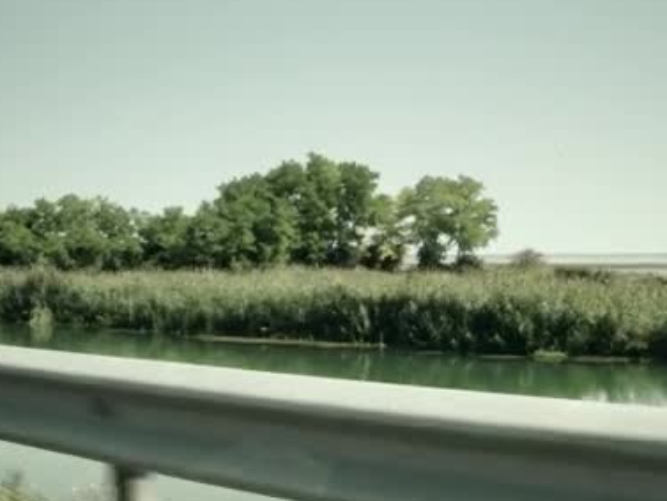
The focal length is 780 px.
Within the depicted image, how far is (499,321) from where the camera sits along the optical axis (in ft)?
66.2

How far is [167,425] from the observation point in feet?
6.47

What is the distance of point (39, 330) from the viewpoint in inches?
1026

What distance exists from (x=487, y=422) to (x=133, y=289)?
26.7m

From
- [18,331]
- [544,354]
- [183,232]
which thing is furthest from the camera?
[183,232]

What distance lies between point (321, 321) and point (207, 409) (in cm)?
2131

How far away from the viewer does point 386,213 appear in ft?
184

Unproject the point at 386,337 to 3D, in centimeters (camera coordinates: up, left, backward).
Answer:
(-247, -152, -2218)

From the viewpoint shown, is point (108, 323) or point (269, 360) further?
point (108, 323)

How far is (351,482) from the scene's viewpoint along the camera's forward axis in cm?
164

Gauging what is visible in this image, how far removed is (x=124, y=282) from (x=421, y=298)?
11.6m

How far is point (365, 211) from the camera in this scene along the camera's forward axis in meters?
56.0

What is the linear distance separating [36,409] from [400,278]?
21.9 metres

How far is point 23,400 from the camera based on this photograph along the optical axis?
235 cm

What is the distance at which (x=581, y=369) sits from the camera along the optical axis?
1773 cm

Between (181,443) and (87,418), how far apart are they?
0.37m

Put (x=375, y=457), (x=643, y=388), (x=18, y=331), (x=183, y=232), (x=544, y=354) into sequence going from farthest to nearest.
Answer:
1. (x=183, y=232)
2. (x=18, y=331)
3. (x=544, y=354)
4. (x=643, y=388)
5. (x=375, y=457)

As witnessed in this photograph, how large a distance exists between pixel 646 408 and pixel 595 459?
12 centimetres

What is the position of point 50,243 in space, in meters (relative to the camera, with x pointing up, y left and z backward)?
(0.46, 18.49, -51.55)

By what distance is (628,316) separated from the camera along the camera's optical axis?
60.5 ft

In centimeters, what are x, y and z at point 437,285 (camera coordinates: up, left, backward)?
(-101, -297, -2212)

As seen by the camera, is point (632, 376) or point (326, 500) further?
point (632, 376)

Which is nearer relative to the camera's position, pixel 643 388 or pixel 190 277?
pixel 643 388
